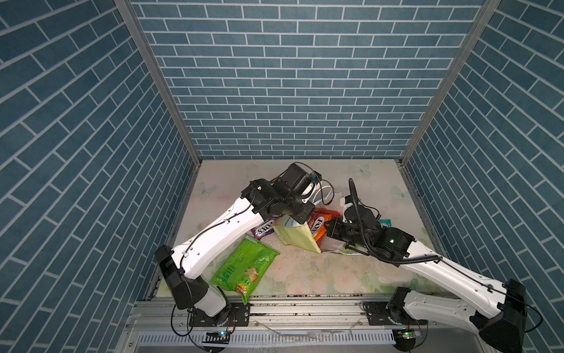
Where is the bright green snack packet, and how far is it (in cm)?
(241, 272), 80.4 cm
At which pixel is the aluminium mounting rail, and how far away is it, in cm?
(276, 326), 73.7 cm
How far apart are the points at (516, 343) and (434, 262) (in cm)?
17.4
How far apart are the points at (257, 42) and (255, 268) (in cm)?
84.2
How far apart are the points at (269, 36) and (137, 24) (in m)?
0.456
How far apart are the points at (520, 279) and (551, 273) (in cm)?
9.0
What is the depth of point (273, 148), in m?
1.217
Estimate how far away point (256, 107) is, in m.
1.016
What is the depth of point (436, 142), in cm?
99.7
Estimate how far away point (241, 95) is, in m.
0.972
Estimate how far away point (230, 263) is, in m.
0.837
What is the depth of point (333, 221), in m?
0.662
